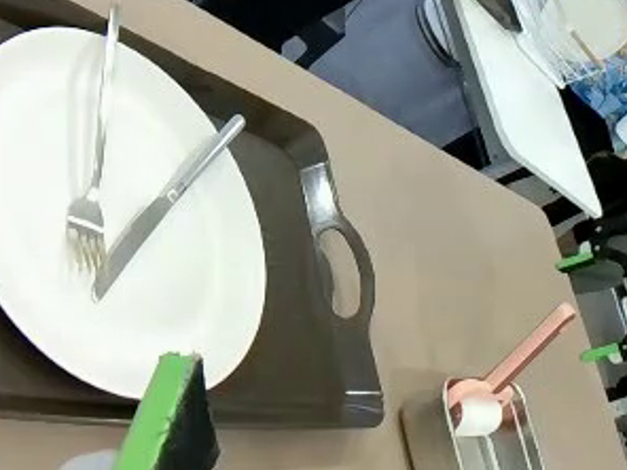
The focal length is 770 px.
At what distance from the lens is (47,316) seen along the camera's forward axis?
41.1 centimetres

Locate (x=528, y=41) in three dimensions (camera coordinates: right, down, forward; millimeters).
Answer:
(557, -503, 1905)

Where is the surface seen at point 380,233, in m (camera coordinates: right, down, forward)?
(0.069, -0.001, 0.797)

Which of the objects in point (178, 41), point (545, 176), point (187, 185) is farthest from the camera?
point (545, 176)

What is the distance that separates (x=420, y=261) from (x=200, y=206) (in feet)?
1.164

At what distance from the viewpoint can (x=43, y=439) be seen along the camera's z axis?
0.400m

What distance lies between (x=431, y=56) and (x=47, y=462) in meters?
3.218

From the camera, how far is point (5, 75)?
44.4 cm

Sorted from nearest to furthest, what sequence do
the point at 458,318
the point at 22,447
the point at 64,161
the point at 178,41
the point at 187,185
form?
the point at 22,447, the point at 64,161, the point at 187,185, the point at 178,41, the point at 458,318

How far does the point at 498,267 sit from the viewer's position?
40.50 inches

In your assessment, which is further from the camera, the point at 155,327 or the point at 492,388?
the point at 492,388

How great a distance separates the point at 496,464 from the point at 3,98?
0.602 metres

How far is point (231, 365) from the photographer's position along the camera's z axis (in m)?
0.510

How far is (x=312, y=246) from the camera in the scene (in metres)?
0.679

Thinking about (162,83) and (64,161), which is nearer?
(64,161)

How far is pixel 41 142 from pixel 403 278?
1.459 ft

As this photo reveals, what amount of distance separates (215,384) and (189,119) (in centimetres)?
20.1

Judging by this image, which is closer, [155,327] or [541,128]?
[155,327]

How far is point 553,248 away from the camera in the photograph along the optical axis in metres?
1.272

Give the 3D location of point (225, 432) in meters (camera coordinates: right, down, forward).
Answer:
(-0.062, 0.135, 0.513)

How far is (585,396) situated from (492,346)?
11.80 inches

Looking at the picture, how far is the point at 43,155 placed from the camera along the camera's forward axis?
0.456 meters

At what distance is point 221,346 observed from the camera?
1.682 feet
